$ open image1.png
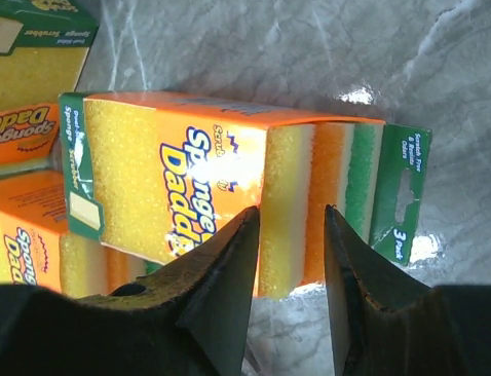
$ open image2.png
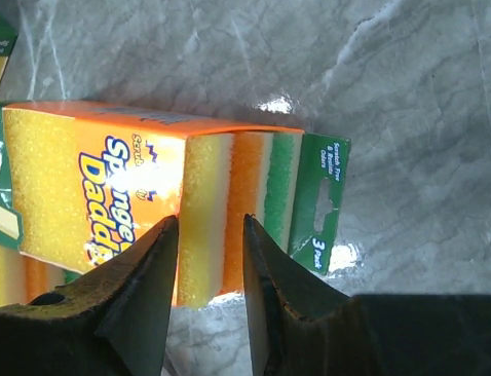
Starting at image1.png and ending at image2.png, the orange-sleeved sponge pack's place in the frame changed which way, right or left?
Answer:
Left
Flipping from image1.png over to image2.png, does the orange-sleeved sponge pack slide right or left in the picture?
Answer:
Left
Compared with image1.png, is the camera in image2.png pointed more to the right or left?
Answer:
Right
